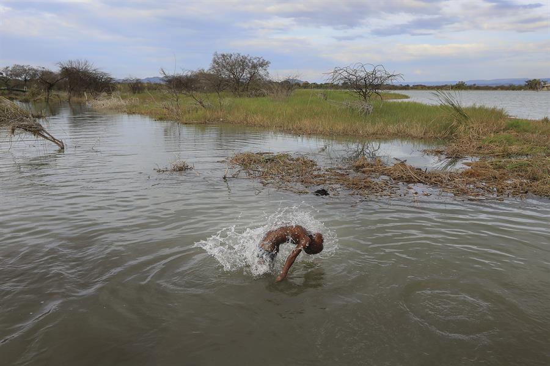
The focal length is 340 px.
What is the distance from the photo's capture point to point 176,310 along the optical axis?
3.89 meters

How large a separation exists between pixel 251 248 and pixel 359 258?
5.33ft

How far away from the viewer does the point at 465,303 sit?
411 centimetres

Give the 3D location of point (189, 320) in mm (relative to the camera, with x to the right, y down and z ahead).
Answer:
(-918, 1481, 3709)

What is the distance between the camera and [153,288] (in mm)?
4312

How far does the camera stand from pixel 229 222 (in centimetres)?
658

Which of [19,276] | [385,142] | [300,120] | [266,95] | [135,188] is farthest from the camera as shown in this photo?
[266,95]

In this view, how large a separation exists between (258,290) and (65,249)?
10.5 feet

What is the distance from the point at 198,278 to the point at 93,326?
134 cm

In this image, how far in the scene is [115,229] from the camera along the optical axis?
6.11 meters

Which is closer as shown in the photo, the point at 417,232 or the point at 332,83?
the point at 417,232

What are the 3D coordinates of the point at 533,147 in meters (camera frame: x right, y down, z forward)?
(10.13, -1.39, 13.48)

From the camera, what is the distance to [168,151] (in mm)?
14141

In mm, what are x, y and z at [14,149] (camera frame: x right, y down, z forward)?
(-10687, -1378, 14117)

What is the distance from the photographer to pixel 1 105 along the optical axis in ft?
42.3

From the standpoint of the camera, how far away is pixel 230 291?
4.30 metres

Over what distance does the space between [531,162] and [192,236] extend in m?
10.5

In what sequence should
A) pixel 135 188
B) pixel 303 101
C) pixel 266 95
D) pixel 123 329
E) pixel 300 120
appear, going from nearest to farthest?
pixel 123 329
pixel 135 188
pixel 300 120
pixel 303 101
pixel 266 95

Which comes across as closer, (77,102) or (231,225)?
(231,225)

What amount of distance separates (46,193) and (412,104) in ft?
74.0

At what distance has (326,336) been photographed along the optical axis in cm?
353

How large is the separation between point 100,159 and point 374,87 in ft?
58.1

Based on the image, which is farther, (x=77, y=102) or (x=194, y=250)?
(x=77, y=102)
